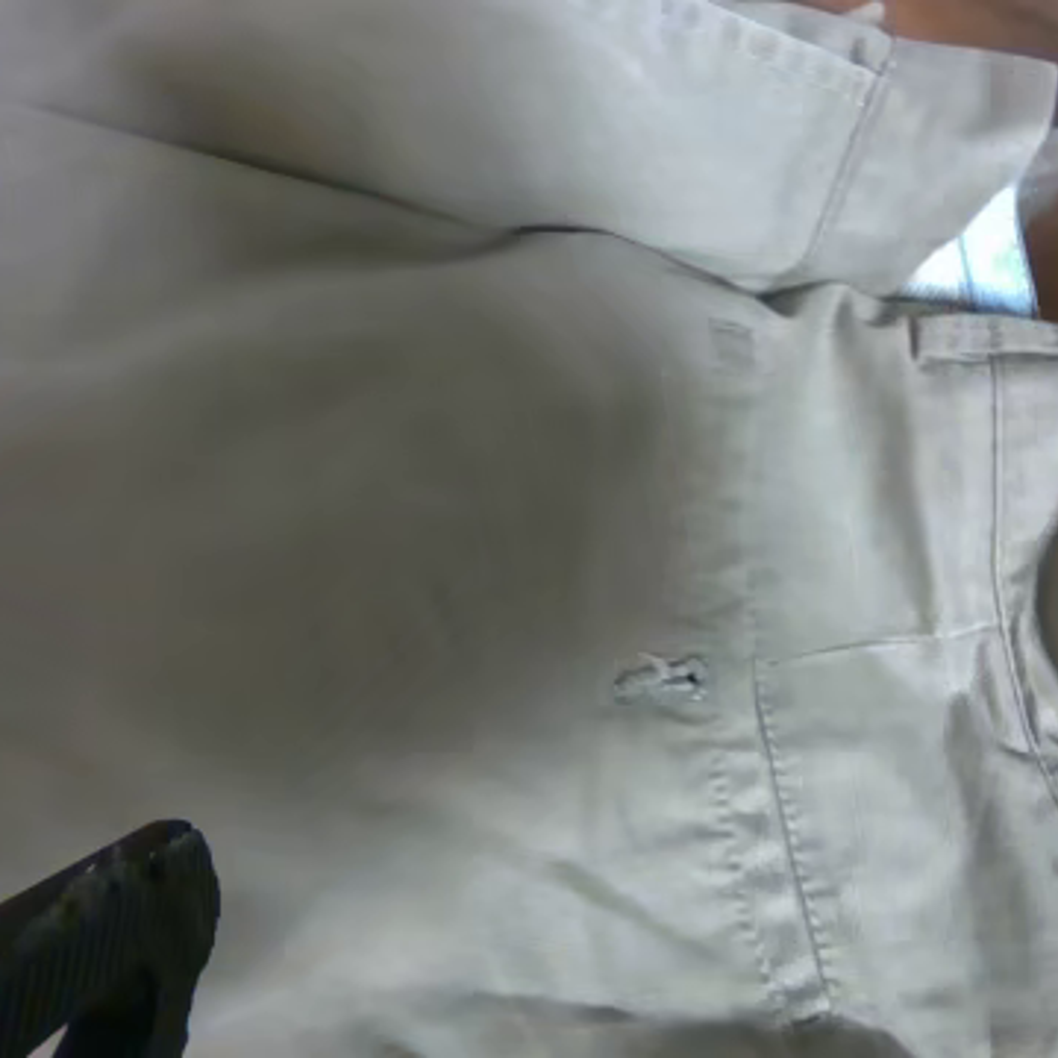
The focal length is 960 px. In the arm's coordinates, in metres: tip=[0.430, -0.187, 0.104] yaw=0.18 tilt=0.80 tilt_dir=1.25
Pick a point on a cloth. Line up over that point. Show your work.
Cloth: at (377, 495)
Spot straight below the gripper: (437, 811)
Error right in the image ≈ -0.016 m
Error up in the image ≈ 0.060 m
Image right, in the arm's axes = (cos(yaw), sin(yaw)) = (cos(0.18), sin(0.18)) = (0.984, 0.179)
Image up, in the arm's axes = (-sin(yaw), cos(yaw)) = (-0.179, 0.984)
Move = error right · image right + error up · image up = -0.016 · (0.984, 0.179) + 0.060 · (-0.179, 0.984) = (-0.026, 0.056) m
Target = tip + move = (0.430, -0.187) + (-0.026, 0.056) = (0.404, -0.131) m
Length of the move = √((-0.026)² + 0.056²) = 0.062 m
Already lined up (within 0.02 m)? 0.062 ≥ 0.02, so no
